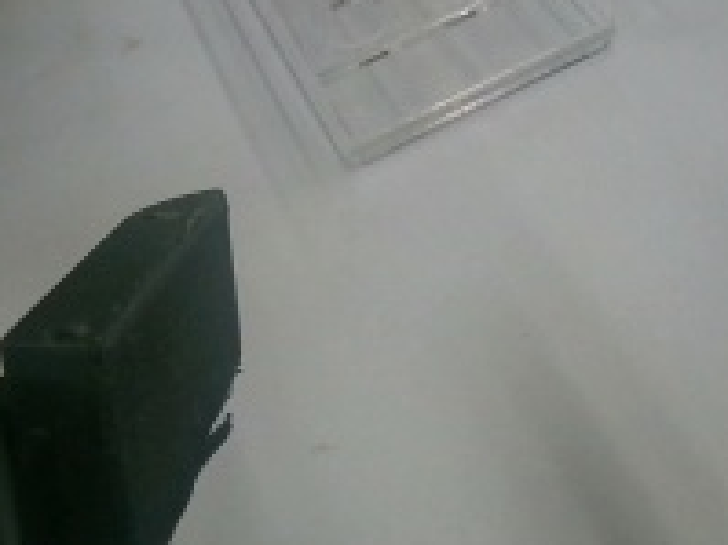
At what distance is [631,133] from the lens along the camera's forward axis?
0.636ft

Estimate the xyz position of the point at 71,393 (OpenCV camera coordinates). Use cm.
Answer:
(-2.5, 1.0, 7.2)

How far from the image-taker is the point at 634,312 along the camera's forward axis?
17.0 cm

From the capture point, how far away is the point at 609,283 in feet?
0.574

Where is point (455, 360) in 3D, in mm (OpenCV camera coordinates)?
(20, 19, 174)

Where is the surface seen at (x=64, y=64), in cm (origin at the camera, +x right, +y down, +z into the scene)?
(-9.2, -6.5, 25.4)

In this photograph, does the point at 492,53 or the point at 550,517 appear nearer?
the point at 550,517

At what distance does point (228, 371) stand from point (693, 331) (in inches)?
4.23

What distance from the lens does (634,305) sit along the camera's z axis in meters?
0.171

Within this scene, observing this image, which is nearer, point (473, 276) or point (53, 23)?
point (473, 276)

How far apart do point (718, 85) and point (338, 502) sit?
0.138m

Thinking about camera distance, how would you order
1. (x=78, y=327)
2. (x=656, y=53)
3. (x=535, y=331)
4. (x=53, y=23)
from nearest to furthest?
1. (x=78, y=327)
2. (x=535, y=331)
3. (x=656, y=53)
4. (x=53, y=23)

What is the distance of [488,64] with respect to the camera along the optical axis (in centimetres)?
21.2

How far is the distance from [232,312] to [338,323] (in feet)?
0.277

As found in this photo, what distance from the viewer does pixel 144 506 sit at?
78 millimetres

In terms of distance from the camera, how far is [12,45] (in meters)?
0.264

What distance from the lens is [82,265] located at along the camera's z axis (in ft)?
0.278

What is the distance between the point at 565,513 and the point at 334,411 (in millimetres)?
53

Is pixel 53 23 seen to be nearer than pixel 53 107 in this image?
No

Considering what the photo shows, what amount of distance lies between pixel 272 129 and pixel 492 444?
108mm

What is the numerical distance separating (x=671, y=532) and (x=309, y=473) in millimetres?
73

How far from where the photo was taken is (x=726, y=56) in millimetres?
199

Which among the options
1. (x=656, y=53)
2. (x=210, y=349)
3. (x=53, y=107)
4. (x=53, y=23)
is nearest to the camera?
(x=210, y=349)
